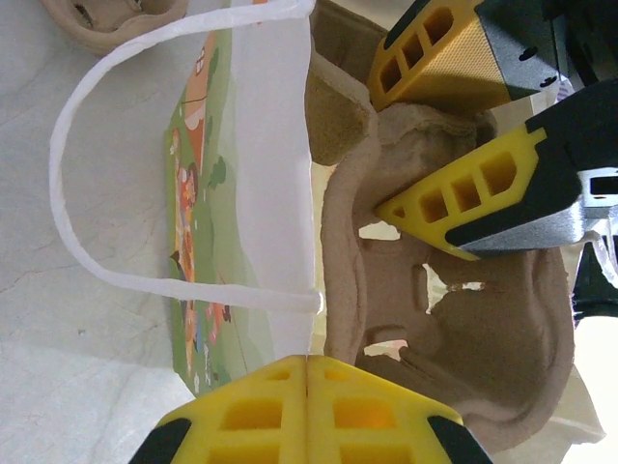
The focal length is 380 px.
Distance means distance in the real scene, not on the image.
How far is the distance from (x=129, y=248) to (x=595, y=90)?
316 millimetres

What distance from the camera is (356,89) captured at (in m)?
0.121

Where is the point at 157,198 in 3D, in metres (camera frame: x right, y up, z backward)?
(-0.127, 0.030, -0.331)

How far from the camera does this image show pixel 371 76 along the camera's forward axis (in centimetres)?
14.7

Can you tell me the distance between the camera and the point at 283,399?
2.71 inches

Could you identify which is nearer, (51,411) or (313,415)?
(313,415)

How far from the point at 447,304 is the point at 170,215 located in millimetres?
236

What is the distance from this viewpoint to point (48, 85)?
0.307 m

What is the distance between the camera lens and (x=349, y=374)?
0.258 feet

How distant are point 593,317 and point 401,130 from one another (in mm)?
415

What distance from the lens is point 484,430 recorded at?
0.129 metres

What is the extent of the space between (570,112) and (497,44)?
1.74 inches

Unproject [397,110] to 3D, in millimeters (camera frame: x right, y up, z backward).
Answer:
(33, 43, -131)

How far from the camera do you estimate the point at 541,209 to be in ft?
0.312

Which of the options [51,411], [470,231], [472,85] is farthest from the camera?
[51,411]

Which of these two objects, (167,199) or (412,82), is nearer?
(412,82)

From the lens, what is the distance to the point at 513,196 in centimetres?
10.1

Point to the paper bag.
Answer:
[261, 145]
